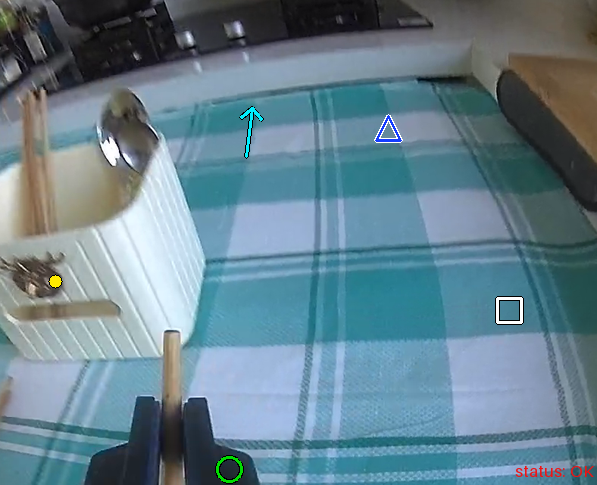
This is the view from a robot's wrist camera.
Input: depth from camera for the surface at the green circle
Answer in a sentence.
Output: The range from the camera to the surface at the green circle is 8.8cm.
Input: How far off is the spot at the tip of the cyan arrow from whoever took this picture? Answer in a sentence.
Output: The distance between the lens and the spot at the tip of the cyan arrow is 64.2cm.
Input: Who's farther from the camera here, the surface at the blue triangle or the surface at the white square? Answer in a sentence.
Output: Comparing the surface at the white square and the surface at the blue triangle, the more distant object is the surface at the blue triangle.
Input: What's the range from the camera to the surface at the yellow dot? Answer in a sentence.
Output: From the lens, the surface at the yellow dot is about 27.0cm away.
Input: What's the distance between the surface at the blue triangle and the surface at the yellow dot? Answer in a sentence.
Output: The distance of the surface at the blue triangle from the surface at the yellow dot is about 42.3cm.
